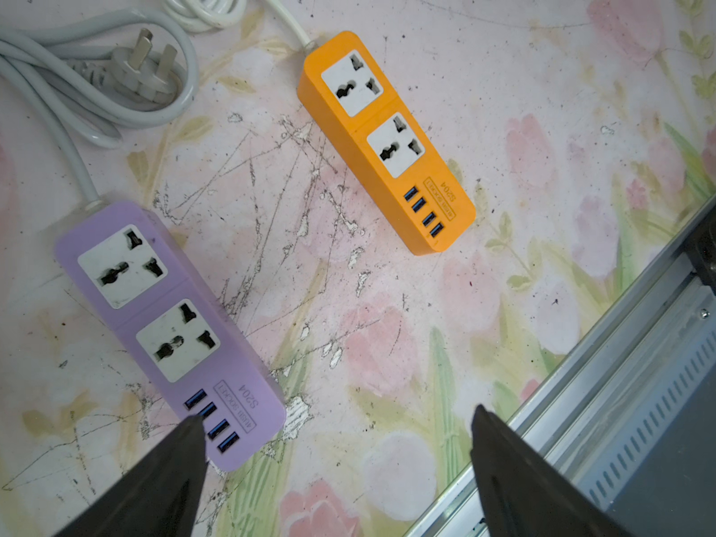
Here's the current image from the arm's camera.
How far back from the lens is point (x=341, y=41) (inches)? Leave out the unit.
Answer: 8.1
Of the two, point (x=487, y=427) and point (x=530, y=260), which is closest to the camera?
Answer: point (x=487, y=427)
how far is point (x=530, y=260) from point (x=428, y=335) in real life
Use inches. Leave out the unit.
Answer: 4.8
